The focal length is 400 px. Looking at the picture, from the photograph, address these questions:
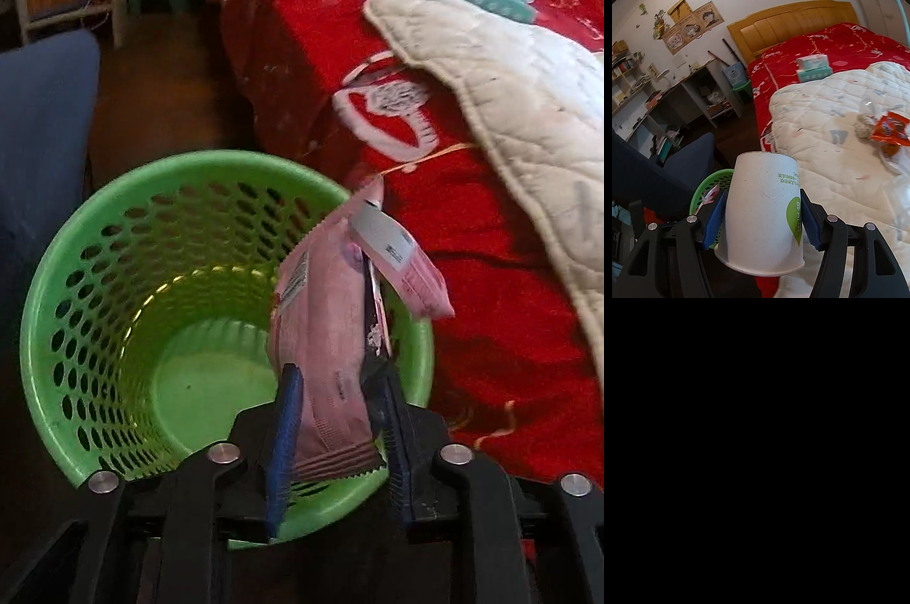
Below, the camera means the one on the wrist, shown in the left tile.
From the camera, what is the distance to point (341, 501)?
21.1 centimetres

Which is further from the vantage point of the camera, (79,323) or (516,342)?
(79,323)

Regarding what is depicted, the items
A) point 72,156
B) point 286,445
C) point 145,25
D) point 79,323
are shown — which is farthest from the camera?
point 145,25

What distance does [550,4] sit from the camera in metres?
0.762

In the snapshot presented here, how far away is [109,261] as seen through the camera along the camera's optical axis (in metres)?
0.291

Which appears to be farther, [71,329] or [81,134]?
[81,134]

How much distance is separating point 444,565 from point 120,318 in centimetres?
33.1

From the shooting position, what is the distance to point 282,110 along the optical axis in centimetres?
54.5

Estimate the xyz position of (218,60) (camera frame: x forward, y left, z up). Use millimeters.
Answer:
(1107, 289, 770)

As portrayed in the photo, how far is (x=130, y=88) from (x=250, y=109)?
0.394 meters

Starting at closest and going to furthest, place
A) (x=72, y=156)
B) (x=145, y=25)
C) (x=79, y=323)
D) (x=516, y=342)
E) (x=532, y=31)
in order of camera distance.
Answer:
(x=516, y=342), (x=79, y=323), (x=72, y=156), (x=532, y=31), (x=145, y=25)

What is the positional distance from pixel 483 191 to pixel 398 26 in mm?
251

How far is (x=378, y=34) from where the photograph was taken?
406 millimetres

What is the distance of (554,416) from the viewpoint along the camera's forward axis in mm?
210

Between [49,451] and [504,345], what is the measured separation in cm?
29.7

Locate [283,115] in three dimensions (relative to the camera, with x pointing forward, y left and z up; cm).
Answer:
(54.4, 3.2, 27.2)

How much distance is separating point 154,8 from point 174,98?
26.84 inches

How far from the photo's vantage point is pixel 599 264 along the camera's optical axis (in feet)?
0.716

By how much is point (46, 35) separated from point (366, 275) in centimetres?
157.1

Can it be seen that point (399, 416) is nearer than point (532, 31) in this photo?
Yes

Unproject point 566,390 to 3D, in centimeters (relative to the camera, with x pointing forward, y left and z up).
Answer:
(21.2, -16.7, -6.0)

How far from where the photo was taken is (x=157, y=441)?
38.6 cm

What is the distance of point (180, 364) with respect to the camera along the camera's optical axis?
17.79 inches
